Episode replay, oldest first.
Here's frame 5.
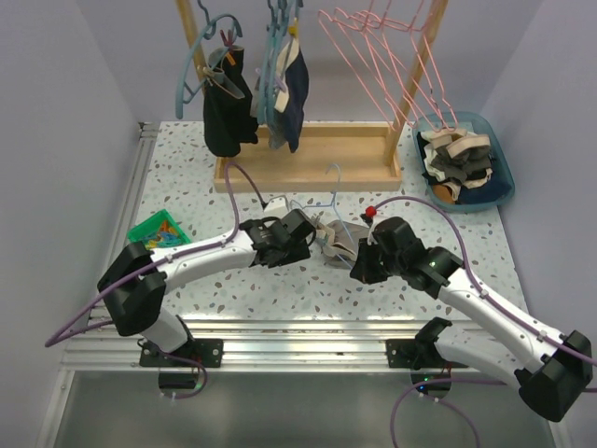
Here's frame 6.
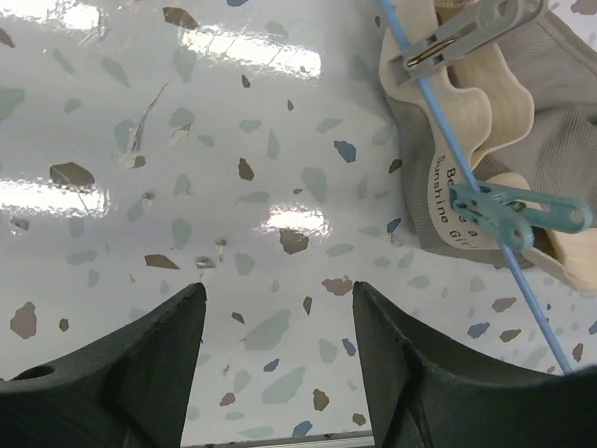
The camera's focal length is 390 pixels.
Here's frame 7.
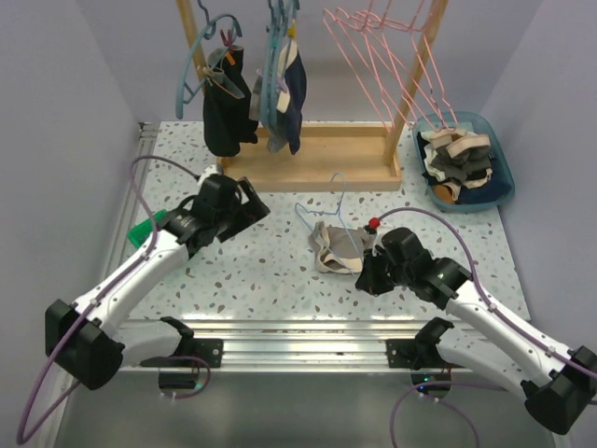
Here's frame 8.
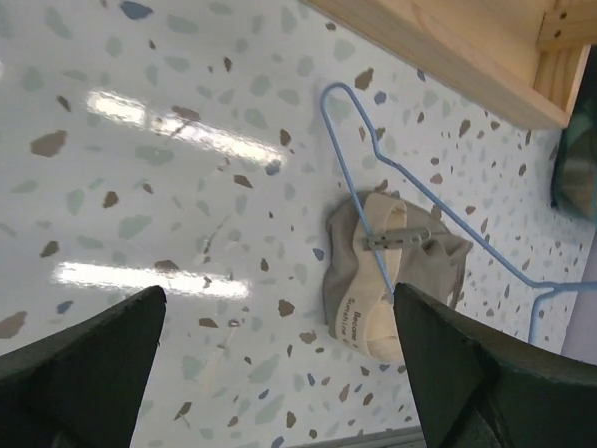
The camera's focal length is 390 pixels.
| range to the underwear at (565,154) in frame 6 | 227 millimeters |
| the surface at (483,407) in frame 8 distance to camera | 79 millimeters |
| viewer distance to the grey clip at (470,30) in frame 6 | 145 millimeters |
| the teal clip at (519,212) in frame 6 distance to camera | 159 millimeters |
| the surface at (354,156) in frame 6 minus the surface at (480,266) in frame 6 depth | -48 millimeters |
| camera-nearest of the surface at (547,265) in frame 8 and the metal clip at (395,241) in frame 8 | the metal clip at (395,241) in frame 8 |
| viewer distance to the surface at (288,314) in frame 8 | 361 millimeters |
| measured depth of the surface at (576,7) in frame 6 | 229 millimeters |
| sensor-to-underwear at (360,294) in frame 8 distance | 343 millimeters |
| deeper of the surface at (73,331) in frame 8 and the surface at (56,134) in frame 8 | the surface at (56,134) in frame 8 |
